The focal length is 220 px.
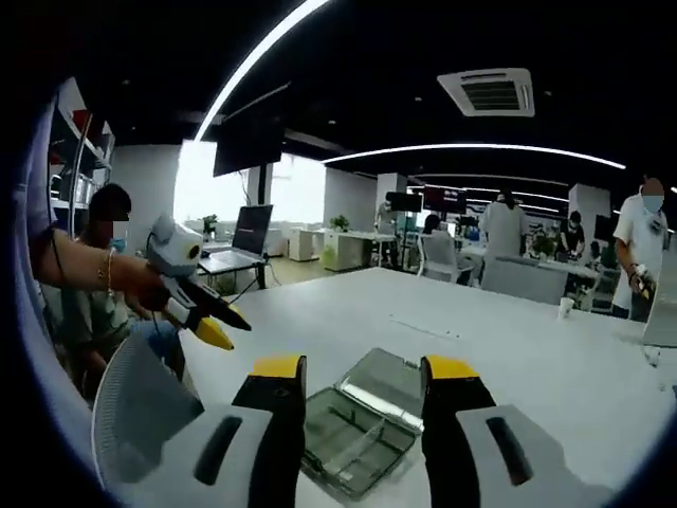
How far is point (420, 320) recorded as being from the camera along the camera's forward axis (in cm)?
69.0

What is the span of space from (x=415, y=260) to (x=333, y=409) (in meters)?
4.31

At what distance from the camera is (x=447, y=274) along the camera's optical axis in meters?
2.15

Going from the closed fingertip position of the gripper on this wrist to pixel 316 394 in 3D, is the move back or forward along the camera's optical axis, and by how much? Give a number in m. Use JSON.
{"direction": "forward", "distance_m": 0.166}

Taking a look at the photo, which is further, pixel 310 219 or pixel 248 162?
pixel 310 219

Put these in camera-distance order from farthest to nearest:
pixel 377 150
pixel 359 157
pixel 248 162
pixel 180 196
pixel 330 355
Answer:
pixel 359 157 > pixel 377 150 > pixel 180 196 > pixel 248 162 > pixel 330 355

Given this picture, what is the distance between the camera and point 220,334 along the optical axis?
0.702 ft

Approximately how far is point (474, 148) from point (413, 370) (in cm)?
458.5

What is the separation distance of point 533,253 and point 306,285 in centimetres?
301.3

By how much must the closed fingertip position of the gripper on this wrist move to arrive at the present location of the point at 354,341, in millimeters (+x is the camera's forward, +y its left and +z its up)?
(419, 15, -157)

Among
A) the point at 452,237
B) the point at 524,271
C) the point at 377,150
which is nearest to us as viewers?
the point at 524,271

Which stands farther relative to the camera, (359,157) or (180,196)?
(359,157)

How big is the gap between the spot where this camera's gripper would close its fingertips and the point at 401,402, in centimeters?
23.3

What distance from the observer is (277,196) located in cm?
477.2

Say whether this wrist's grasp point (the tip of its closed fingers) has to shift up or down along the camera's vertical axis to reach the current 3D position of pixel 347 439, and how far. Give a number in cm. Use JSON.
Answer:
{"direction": "down", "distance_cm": 20.9}

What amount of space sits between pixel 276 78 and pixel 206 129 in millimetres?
1894

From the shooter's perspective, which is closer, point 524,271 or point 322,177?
point 524,271

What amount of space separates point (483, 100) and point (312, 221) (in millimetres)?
4646

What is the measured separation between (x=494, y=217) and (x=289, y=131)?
3879 mm

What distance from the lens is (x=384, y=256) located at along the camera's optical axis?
466.3 centimetres

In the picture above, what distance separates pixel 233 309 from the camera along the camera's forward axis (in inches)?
11.38

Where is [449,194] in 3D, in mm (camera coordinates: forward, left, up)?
(2800, -1272, 885)

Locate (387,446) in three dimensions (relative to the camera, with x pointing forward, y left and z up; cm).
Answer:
(23.3, -4.5, -26.9)

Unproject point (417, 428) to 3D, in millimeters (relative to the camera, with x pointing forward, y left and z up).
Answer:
(233, -83, -233)

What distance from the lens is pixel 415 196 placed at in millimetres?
3950

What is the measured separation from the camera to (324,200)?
558.4cm

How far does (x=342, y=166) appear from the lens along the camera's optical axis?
18.547 feet
